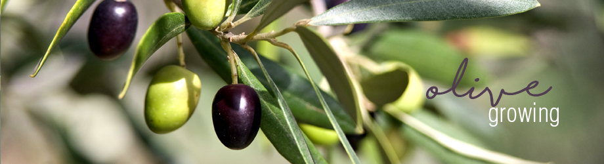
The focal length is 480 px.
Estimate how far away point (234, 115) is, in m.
0.12
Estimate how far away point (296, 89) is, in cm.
17.6
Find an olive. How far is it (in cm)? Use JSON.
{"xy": [171, 98], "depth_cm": 14.0}
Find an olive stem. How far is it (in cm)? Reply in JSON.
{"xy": [230, 60], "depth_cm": 13.1}
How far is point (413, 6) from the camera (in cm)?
13.3
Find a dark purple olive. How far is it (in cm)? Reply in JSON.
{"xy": [236, 115], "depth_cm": 12.4}
